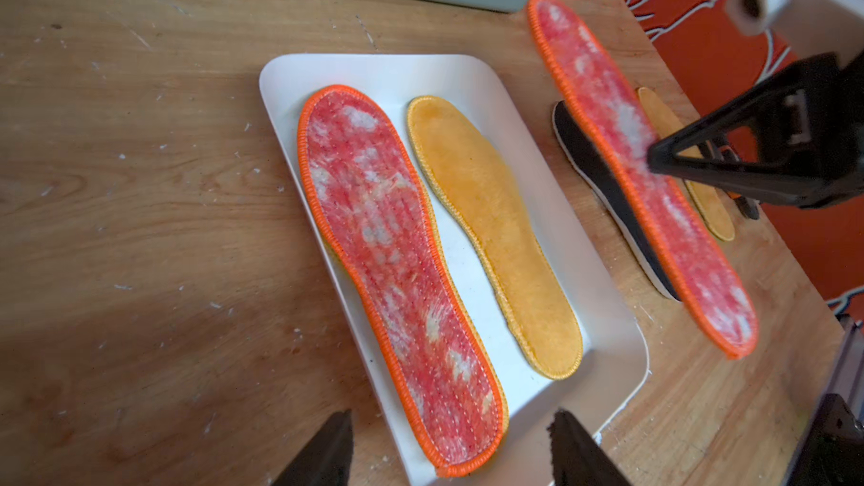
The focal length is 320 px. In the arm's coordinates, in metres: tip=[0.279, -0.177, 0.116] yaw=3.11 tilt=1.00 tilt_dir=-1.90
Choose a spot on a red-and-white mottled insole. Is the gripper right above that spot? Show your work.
Red-and-white mottled insole: pixel (368, 200)
Going straight down, the gripper lands at: (371, 422)
Gap right in the image ~ -0.020 m
Gap up in the image ~ 0.115 m
Image right, in the arm's axes = (cos(yaw), sin(yaw)) = (cos(3.11), sin(3.11)) = (-1.000, 0.032)
Image up, in the arm's axes = (-sin(yaw), cos(yaw)) = (-0.032, -1.000)
Move = gap right * image right + gap up * image up = -0.020 * (-1.000, 0.032) + 0.115 * (-0.032, -1.000) = (0.016, -0.116) m
Target = tip + move = (0.279, -0.177) + (0.016, -0.116) = (0.295, -0.293) m
Length of the move = sqrt(0.016**2 + (-0.116)**2) = 0.117 m
Lined up (within 0.02 m)? 0.117 >= 0.02, so no
